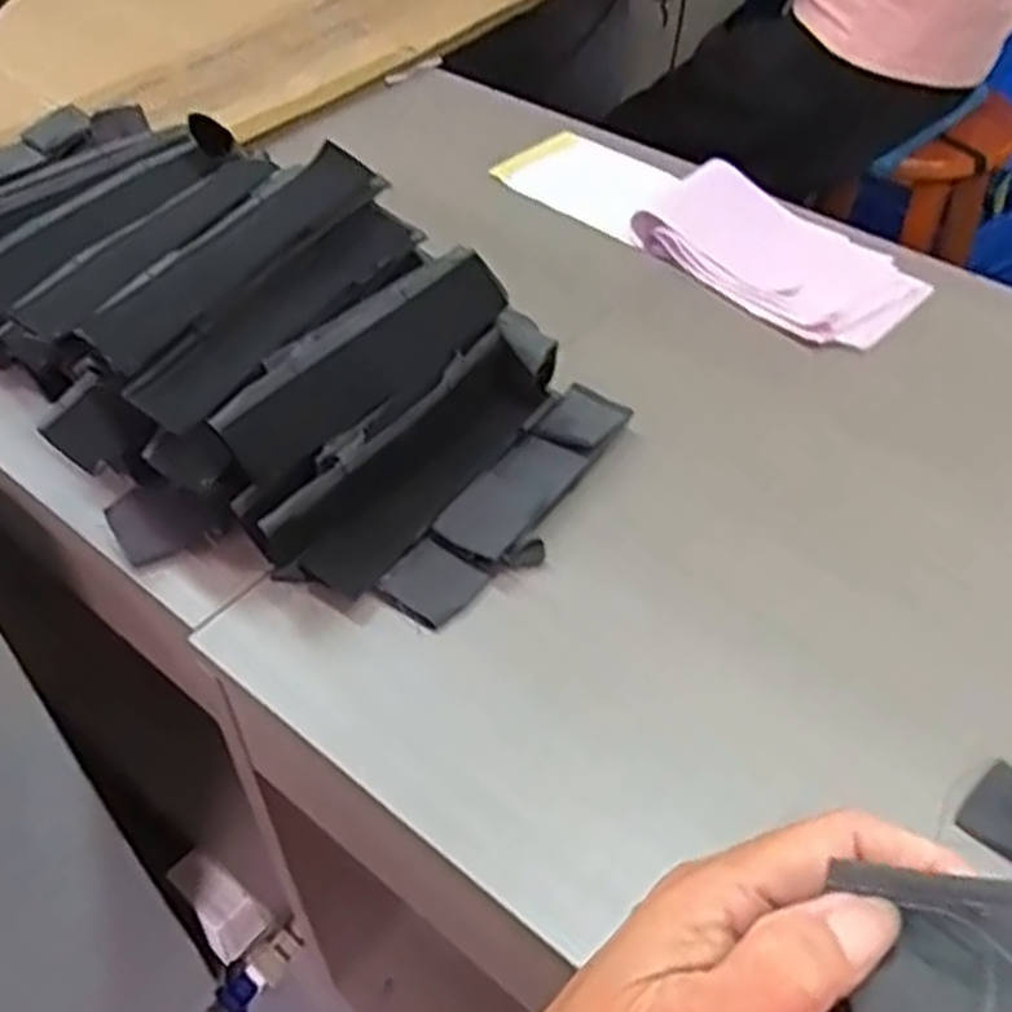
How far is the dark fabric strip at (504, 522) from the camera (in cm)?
57.2
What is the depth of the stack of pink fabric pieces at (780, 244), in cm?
75.2
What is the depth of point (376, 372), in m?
0.54
